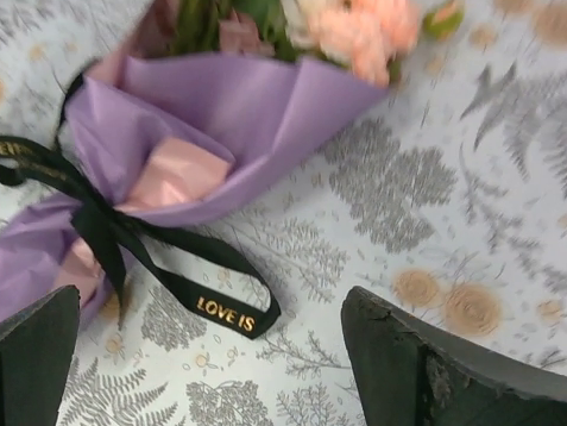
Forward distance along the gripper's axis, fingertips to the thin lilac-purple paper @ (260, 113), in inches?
About 8 inches
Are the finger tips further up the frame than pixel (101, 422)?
Yes
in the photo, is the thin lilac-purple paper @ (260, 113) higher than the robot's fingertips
Yes
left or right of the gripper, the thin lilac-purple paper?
Right
